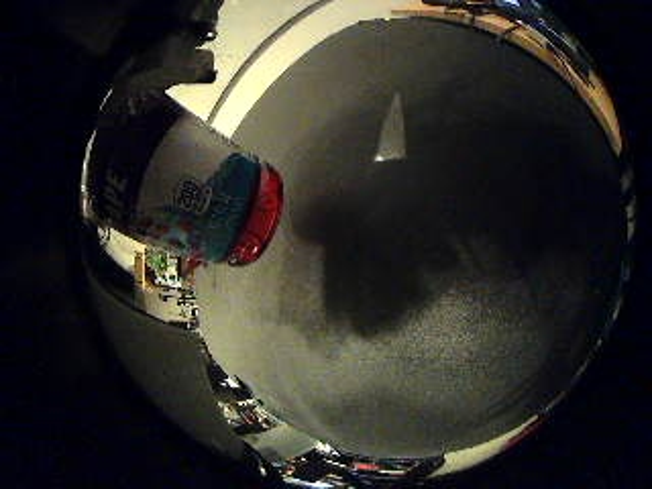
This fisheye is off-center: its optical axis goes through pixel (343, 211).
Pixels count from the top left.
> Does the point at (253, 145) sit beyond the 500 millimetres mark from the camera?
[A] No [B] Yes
[A]
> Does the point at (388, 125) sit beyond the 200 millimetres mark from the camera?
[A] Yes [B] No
[B]
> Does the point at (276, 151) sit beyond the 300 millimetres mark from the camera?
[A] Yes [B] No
[B]
